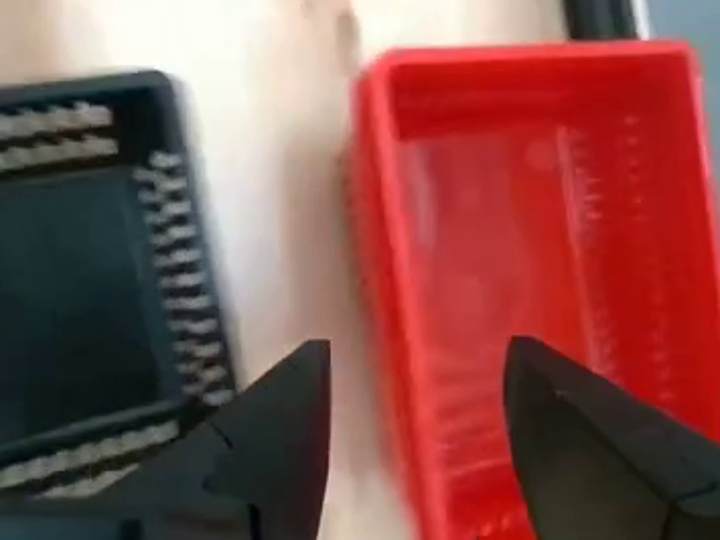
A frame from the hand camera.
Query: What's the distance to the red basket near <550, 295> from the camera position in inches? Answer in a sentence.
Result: The z-distance from the camera to the red basket near <550, 295> is 10.7 inches.
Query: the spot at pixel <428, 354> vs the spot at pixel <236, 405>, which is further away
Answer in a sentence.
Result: For the spot at pixel <428, 354> versus the spot at pixel <236, 405>, the deeper object is the spot at pixel <428, 354>.
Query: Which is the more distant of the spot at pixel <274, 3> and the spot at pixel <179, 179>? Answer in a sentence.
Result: For the spot at pixel <274, 3> versus the spot at pixel <179, 179>, the deeper object is the spot at pixel <274, 3>.
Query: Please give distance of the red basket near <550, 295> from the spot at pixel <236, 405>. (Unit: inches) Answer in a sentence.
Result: The estimated distance from the spot at pixel <236, 405> to the red basket near <550, 295> is 8.4 inches.
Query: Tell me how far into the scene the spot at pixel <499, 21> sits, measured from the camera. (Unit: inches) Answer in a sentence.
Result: The spot at pixel <499, 21> appears at a camera distance of 10.8 inches.
